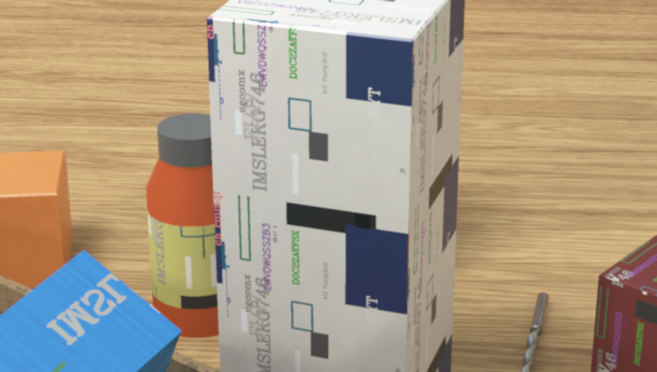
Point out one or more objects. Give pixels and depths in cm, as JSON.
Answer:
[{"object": "bottle", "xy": [184, 226], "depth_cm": 65.1}]

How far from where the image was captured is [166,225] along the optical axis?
25.75 inches

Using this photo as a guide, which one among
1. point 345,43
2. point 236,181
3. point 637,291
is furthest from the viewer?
point 637,291

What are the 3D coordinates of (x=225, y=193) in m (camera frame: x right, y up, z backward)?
(-0.036, -0.003, -0.532)

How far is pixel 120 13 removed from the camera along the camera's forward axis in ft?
3.565

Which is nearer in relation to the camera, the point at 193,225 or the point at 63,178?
the point at 193,225

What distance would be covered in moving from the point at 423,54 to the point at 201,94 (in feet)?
1.497

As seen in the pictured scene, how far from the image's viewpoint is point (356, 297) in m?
0.531

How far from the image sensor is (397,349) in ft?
1.754

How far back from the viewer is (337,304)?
0.535 m

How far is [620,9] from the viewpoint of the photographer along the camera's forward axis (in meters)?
1.092

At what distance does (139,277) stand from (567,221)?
224mm

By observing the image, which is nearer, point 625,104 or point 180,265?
point 180,265

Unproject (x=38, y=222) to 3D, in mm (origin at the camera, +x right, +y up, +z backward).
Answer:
(-136, -17, -701)

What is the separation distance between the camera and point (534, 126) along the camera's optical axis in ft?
2.935

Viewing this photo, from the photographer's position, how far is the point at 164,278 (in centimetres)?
66.7

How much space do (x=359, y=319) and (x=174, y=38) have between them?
1.765 ft

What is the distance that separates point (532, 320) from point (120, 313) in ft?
0.936
